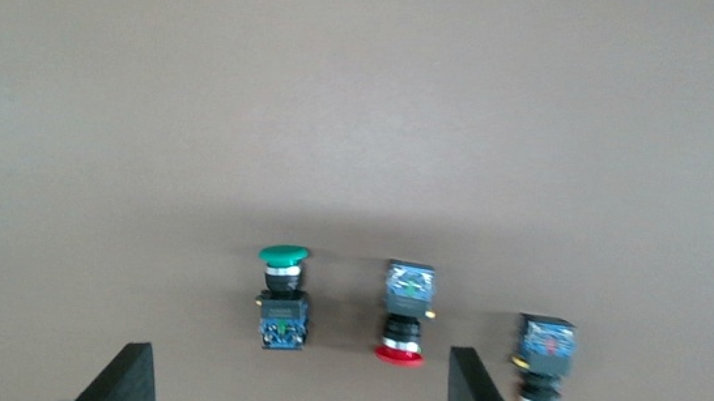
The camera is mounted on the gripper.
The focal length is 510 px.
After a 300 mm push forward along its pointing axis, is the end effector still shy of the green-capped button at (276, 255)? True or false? false
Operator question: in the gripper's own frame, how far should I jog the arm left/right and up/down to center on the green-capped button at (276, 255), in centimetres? 3.6 to the left; 2.8 down
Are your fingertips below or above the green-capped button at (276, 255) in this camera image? below
